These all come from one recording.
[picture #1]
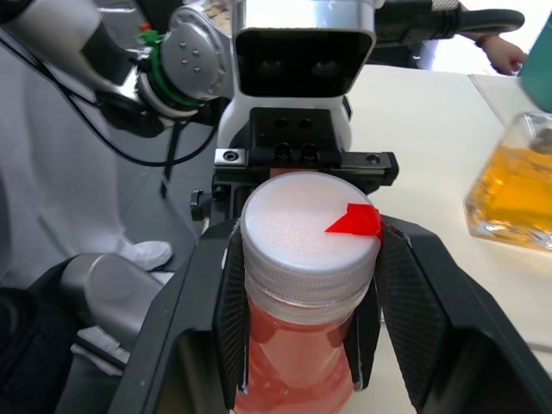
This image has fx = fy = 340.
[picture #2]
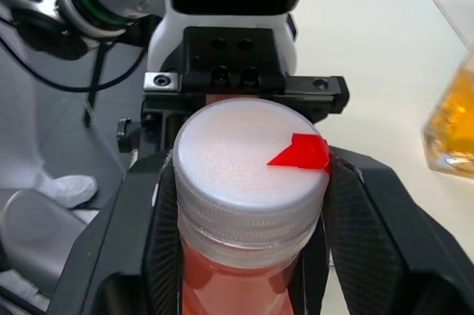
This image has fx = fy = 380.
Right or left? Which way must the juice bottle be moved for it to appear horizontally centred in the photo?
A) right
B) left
B)
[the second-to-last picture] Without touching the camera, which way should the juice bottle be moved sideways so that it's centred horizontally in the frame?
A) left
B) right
A)
